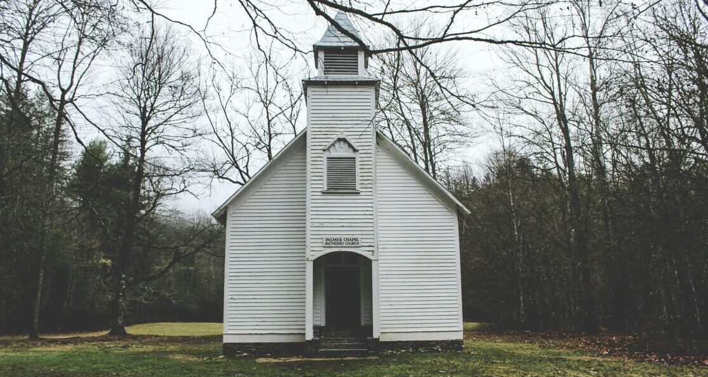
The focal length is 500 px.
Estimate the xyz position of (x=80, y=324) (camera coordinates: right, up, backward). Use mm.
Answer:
(-18345, -9164, -33812)

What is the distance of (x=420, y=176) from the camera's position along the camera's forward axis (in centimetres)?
1658

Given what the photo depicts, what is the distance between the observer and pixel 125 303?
23.7 metres

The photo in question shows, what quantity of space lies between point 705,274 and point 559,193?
10.8m

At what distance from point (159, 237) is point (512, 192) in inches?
867

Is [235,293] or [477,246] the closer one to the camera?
[235,293]

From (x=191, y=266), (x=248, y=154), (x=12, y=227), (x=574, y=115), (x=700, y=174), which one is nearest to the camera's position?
(x=700, y=174)

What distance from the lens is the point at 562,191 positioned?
26268mm

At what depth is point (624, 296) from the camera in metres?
22.8

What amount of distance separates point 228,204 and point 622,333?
17.5m

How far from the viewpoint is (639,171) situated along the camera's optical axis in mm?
14906

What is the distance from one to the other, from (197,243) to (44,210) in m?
31.4

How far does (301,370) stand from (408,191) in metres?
6.83

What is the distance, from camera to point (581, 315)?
24974 millimetres

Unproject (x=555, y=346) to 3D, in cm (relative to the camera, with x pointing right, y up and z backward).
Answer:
(726, -573, -1796)

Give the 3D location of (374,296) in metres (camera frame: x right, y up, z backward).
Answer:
(0.62, -3.25, -14.97)

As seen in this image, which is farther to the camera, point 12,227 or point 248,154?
point 248,154

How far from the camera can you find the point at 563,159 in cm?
2372

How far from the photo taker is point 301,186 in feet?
54.0

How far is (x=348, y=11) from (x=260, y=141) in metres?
22.7

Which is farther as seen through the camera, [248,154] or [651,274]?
[248,154]

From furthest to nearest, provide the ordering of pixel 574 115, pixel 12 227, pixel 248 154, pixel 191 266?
pixel 191 266 > pixel 248 154 > pixel 574 115 > pixel 12 227

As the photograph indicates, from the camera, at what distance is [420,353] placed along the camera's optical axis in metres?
15.0
